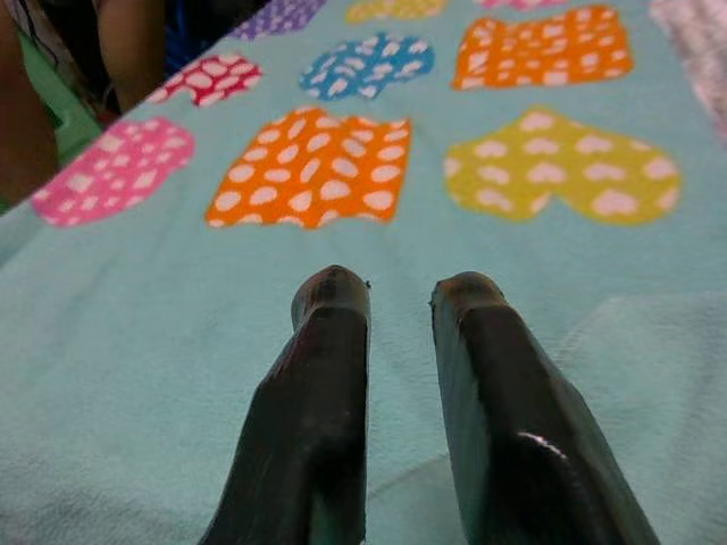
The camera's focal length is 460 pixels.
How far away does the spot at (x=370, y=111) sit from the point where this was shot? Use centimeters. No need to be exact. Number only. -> 36
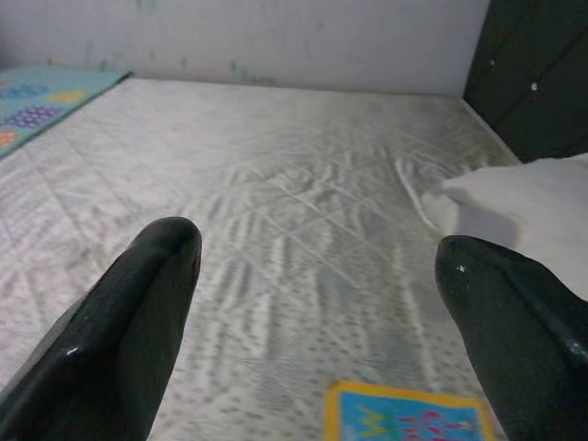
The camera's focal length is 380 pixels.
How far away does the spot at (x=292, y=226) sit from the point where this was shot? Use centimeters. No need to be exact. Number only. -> 67
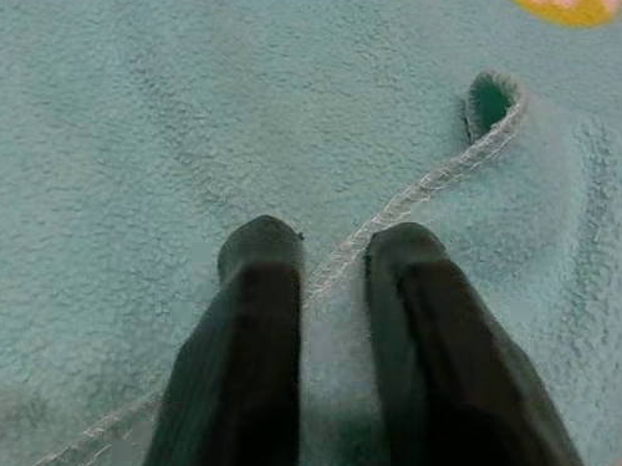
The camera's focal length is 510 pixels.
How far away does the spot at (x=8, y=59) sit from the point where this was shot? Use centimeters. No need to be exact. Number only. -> 11
